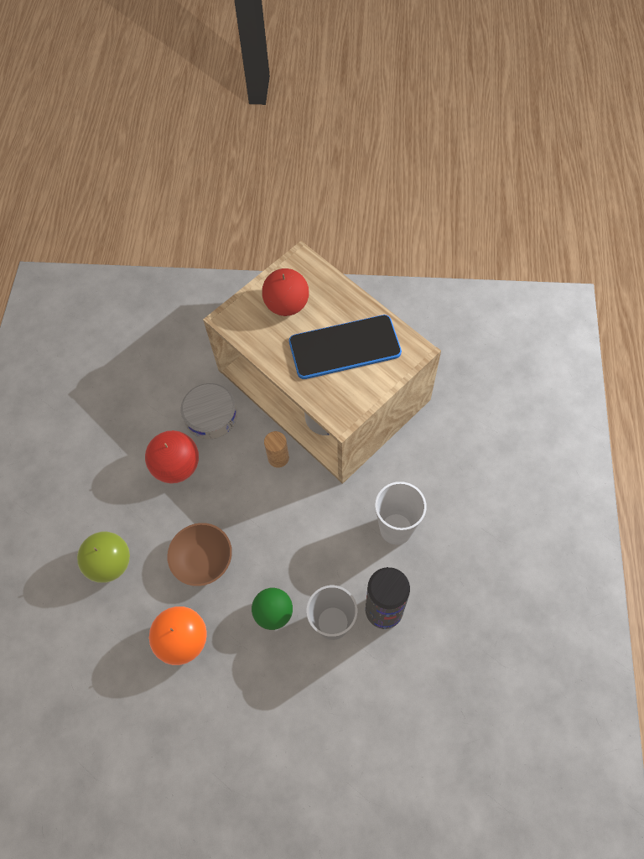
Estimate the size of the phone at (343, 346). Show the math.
Physical span ≈ 15.0 cm
Opposite edges: (293, 358), (396, 334)
Apparent span = √((396 - 293)² + (358 - 334)²) = 106 px
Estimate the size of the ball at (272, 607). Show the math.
Physical span ≈ 5.4 cm
Opposite edges: (272, 588), (272, 629)
Apparent span = 629 - 588 = 41 px
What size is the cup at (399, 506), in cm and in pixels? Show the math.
Physical span ≈ 8.3 cm
Opposite edges: (381, 534), (414, 486)
Apparent span = √((414 - 381)² + (534 - 486)²) = 58 px
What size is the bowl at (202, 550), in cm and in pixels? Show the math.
Physical span ≈ 9.1 cm
Opposite edges: (176, 577), (222, 531)
Apparent span = √((222 - 176)² + (577 - 531)²) = 65 px
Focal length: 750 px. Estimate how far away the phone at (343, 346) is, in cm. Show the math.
Depth = focal length × physical span / apparent span = 750 × 15.0 / 106 = 106.1 cm
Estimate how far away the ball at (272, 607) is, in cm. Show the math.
Depth = focal length × physical span / apparent span = 750 × 5.4 / 41 = 98.8 cm
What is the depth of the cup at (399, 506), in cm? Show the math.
Depth = focal length × physical span / apparent span = 750 × 8.3 / 58 = 107.3 cm
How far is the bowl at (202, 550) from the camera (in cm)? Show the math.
Depth = focal length × physical span / apparent span = 750 × 9.1 / 65 = 105.0 cm
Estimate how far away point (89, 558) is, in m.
1.04
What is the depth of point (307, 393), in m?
1.04
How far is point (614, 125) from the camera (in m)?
2.50
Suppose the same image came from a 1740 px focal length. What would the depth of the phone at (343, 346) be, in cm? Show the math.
Depth = focal length × physical span / apparent span = 1740 × 15.0 / 106 = 246.2 cm
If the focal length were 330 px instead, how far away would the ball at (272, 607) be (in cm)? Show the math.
Depth = focal length × physical span / apparent span = 330 × 5.4 / 41 = 43.5 cm
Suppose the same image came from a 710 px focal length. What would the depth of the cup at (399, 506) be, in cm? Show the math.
Depth = focal length × physical span / apparent span = 710 × 8.3 / 58 = 101.6 cm
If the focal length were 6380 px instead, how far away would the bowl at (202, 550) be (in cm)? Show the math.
Depth = focal length × physical span / apparent span = 6380 × 9.1 / 65 = 893.2 cm
